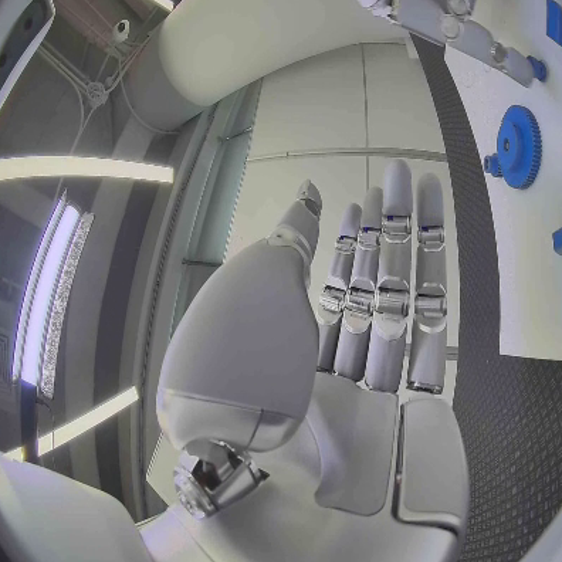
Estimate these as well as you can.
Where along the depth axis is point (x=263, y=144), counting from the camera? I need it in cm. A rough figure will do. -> Its depth is about 119 cm.
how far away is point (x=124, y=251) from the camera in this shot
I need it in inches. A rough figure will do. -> About 58 in from the camera.
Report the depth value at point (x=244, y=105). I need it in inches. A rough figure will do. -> 72 in from the camera.
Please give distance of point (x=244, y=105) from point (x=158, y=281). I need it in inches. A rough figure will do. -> Roughly 70 in in a straight line.
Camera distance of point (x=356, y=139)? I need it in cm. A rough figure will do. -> Roughly 93 cm.
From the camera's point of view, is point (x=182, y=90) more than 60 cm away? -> Yes.
